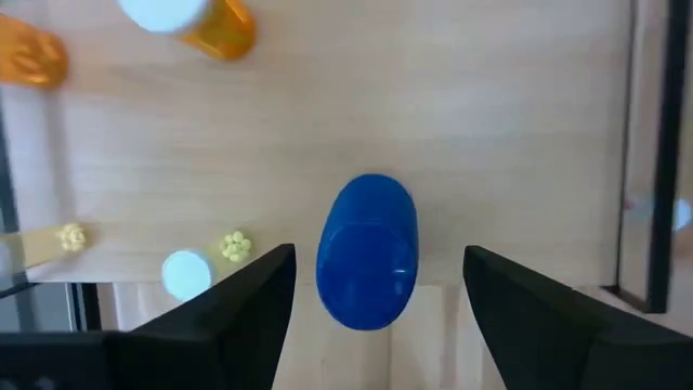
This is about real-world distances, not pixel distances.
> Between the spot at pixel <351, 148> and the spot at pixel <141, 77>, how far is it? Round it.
Close to 15 cm.
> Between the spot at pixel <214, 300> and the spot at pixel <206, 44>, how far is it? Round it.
Close to 17 cm.
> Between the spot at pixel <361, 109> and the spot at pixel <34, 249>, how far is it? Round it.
Close to 21 cm.
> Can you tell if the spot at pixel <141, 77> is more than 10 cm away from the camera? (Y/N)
Y
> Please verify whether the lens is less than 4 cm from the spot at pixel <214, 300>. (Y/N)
N
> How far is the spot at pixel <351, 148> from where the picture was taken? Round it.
About 22 cm.
